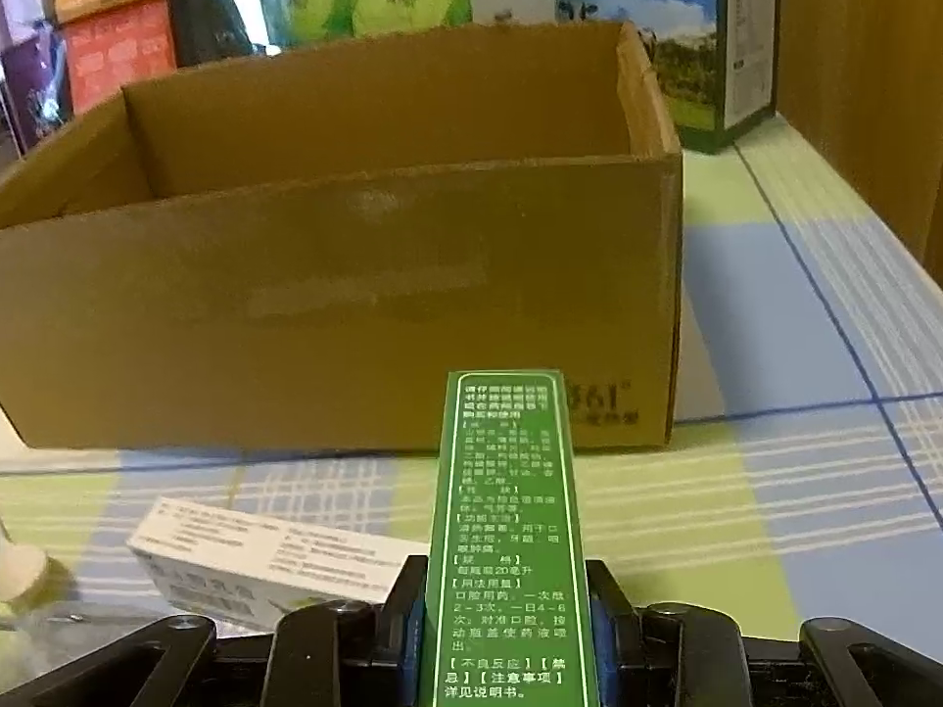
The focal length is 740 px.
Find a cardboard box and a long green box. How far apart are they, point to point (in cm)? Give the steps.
Cardboard box: at (263, 255), depth ≈ 25.0 cm
Long green box: at (508, 683), depth ≈ 9.4 cm
Offset in the image plane ≈ 12.3 cm
Depth offset = 25.0 - 9.4 = 15.6 cm
Total distance = √(offset in the image plane² + depth offset²) = √(12.3² + 15.6²) = 19.9 cm
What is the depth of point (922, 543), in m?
0.249
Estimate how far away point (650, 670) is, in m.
0.088
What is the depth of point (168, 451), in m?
0.328
